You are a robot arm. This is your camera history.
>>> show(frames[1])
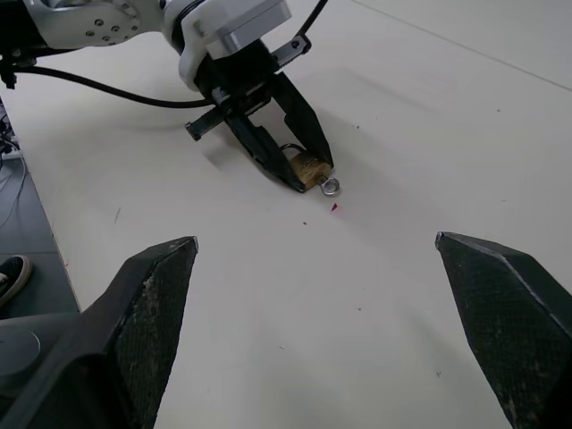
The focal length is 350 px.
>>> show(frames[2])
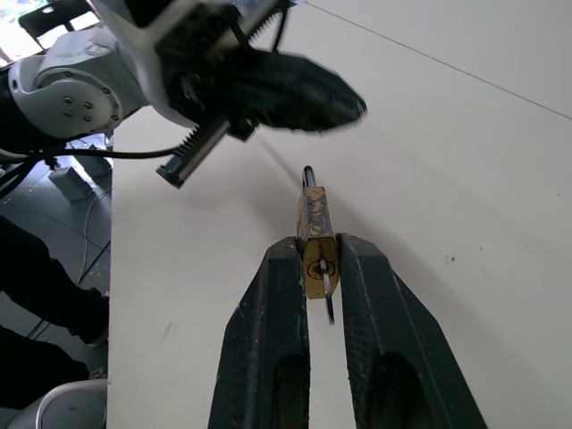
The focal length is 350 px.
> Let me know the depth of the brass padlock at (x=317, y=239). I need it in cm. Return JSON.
{"answer_cm": 9.4}
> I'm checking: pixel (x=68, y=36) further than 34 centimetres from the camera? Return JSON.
{"answer": false}
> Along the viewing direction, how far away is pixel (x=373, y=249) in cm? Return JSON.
{"answer_cm": 8.4}
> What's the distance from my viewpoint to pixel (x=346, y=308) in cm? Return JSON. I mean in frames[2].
{"answer_cm": 8.0}
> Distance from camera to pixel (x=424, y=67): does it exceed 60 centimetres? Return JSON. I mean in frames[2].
{"answer": false}
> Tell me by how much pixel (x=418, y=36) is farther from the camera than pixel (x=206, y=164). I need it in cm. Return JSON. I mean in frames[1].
{"answer_cm": 7.9}
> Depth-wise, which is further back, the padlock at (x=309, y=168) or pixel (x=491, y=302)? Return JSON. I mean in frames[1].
{"answer": "padlock at (x=309, y=168)"}
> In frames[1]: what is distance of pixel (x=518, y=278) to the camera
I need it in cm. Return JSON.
{"answer_cm": 6.8}
